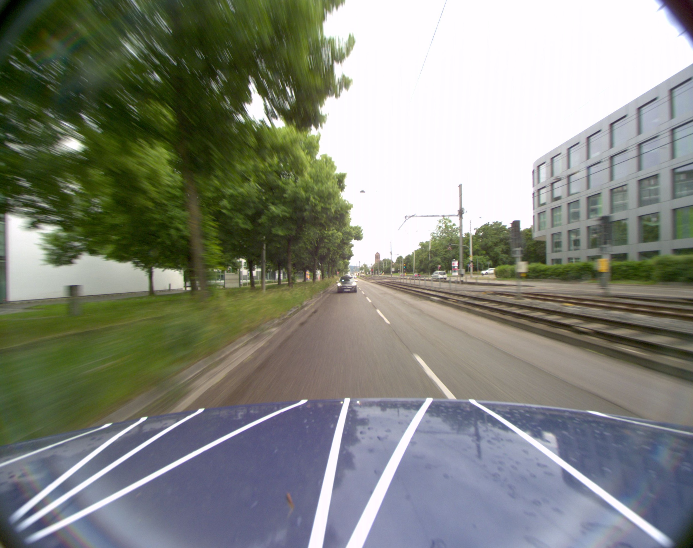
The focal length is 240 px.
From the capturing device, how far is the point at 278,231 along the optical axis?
521 inches

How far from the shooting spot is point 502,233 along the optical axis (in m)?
71.0

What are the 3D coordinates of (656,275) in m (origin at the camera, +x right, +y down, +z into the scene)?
(22.06, -0.08, 17.41)

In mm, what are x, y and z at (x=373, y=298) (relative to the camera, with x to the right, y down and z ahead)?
(1682, 1433, 15990)

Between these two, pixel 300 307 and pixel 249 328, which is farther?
pixel 300 307

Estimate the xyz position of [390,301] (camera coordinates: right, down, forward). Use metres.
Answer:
(2.41, 1.42, 13.84)

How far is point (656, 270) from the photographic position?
57.2 feet

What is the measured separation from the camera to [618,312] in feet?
26.3

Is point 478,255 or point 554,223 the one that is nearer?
point 554,223

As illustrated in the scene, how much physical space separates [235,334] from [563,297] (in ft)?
48.0

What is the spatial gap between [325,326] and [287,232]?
7552mm

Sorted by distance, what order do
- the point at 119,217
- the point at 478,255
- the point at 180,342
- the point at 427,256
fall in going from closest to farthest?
the point at 180,342
the point at 119,217
the point at 478,255
the point at 427,256

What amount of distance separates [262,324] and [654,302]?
607 inches

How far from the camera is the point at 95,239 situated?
13.0 m

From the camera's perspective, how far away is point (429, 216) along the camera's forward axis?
25485 millimetres

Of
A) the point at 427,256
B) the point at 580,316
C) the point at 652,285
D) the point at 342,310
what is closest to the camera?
the point at 580,316

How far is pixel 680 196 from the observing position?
21.1 metres

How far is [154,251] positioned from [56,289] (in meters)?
17.7

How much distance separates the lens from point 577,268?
76.4 feet

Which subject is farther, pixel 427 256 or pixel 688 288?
pixel 427 256

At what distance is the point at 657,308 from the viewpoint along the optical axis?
8.20 metres

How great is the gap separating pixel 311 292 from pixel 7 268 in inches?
1127

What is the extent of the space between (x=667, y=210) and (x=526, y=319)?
2725cm
